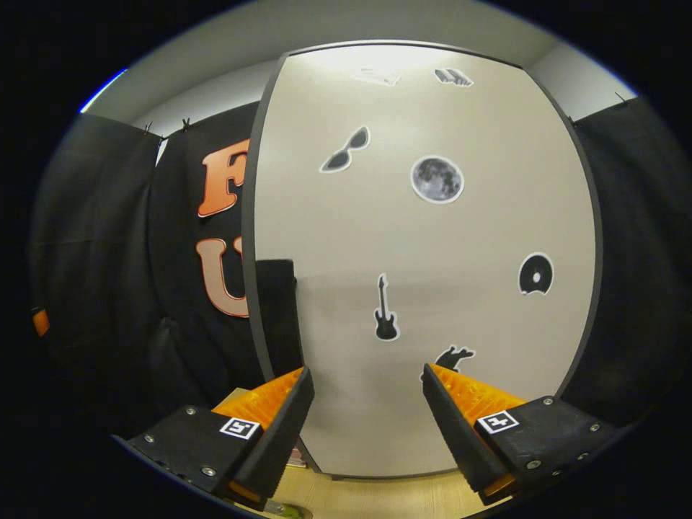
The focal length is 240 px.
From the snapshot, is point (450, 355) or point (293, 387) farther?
point (450, 355)

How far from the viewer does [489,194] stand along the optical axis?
159mm

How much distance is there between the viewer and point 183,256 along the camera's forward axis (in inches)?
19.53

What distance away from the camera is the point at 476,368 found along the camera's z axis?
0.547ft

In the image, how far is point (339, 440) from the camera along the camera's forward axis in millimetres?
191

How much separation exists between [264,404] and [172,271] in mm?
594

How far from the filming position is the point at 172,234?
0.490 m

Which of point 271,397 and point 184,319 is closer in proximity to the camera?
point 271,397

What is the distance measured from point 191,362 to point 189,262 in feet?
1.154

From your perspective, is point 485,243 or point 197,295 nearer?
point 485,243

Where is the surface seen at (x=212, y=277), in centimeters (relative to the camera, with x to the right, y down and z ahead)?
(-32.8, 4.6, 49.9)

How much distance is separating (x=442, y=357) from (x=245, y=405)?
15.9cm

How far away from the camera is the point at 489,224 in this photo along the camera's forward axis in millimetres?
161

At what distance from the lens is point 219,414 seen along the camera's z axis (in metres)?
0.069

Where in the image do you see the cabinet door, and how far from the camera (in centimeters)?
(418, 238), 16.7 centimeters

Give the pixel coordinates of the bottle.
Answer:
(280, 511)

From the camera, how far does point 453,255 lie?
16.5 centimetres

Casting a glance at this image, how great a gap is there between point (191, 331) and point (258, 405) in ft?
1.959

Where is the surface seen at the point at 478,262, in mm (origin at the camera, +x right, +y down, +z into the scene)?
(105, 2, 163)
